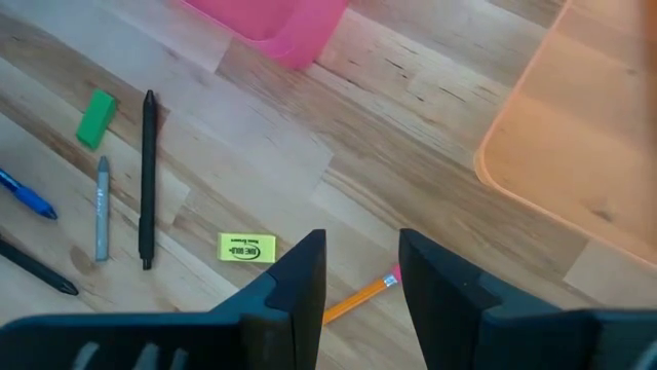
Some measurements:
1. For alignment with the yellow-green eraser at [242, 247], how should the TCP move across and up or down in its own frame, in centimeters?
left by 8.1 centimeters, down by 7.5 centimeters
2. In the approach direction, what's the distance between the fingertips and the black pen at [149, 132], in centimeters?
about 17.1 centimeters
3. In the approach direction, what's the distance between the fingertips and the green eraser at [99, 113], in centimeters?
about 18.7 centimeters
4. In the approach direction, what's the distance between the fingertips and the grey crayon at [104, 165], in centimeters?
about 17.2 centimeters
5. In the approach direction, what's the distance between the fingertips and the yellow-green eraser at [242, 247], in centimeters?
about 12.2 centimeters
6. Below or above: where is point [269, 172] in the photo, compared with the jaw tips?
above
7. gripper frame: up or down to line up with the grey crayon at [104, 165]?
down
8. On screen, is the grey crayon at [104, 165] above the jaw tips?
yes
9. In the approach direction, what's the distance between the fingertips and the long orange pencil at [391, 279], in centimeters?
about 9.6 centimeters
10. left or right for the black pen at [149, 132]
left
